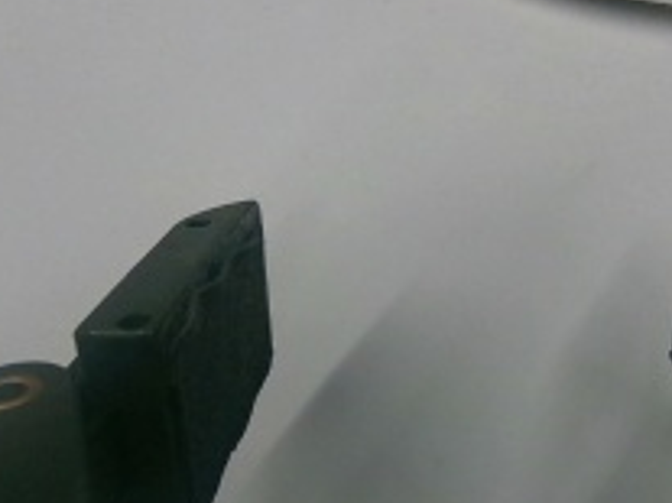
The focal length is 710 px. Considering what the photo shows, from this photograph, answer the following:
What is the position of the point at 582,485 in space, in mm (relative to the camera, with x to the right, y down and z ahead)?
(37, 35, 100)

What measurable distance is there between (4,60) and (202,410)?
12.5 cm

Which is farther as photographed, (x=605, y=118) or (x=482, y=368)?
(x=605, y=118)

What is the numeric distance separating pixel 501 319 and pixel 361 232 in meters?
0.031

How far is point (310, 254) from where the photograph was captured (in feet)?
0.428

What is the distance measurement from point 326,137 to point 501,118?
3.5 cm

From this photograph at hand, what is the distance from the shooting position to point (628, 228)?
0.121m

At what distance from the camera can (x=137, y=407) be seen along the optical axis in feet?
0.242

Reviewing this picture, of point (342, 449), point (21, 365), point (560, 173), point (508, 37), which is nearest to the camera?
point (21, 365)

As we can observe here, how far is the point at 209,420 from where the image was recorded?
0.081 metres

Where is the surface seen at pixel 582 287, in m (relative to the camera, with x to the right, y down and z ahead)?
(0.043, 0.006, 0.117)

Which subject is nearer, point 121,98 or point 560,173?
point 560,173

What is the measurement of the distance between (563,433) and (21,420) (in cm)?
7.5

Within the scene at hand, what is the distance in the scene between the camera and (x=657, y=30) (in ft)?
0.474

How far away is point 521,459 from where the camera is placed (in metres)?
0.104

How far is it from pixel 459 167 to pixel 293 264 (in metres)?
0.037

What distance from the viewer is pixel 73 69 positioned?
167 mm

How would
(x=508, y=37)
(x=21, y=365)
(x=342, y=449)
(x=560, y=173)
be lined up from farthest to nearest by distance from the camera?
(x=508, y=37), (x=560, y=173), (x=342, y=449), (x=21, y=365)

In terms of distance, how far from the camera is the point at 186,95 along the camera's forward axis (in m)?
0.157

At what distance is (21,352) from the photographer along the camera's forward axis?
13.0 cm

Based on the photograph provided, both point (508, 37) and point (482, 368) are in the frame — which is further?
point (508, 37)

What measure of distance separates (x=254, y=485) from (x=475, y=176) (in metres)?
0.068

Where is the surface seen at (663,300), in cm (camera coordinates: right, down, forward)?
(5.6, 0.8, 11.3)
